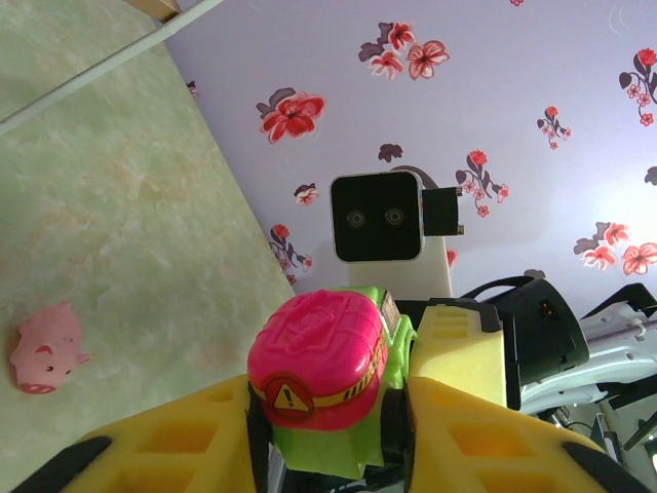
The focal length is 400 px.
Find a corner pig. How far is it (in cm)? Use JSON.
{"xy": [44, 358], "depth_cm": 21.4}
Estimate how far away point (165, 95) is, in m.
0.569
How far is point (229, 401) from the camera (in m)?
0.077
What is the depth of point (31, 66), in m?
0.334
